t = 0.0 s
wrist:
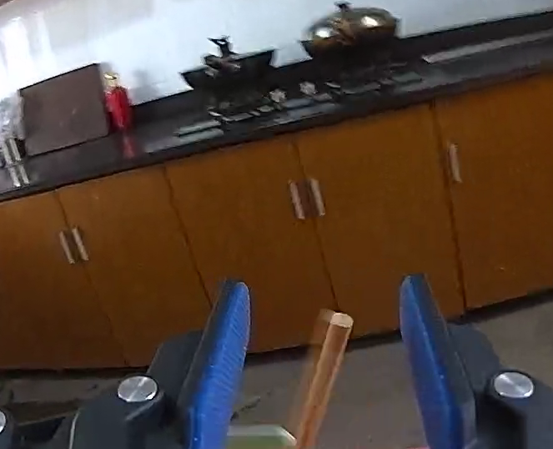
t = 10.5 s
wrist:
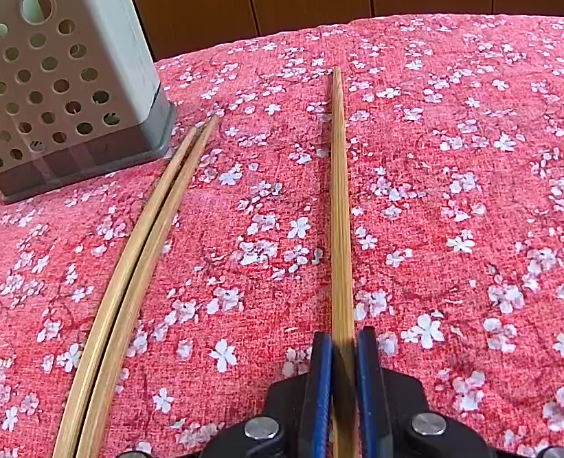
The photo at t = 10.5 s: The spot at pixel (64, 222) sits 0.21 meters from the camera.
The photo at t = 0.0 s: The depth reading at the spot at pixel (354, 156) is 1.37 meters.
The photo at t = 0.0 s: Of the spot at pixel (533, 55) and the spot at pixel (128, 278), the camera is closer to the spot at pixel (533, 55).
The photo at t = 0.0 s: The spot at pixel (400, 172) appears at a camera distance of 1.37 meters.
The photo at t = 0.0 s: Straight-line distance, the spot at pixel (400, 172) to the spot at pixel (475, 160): 0.21 meters.
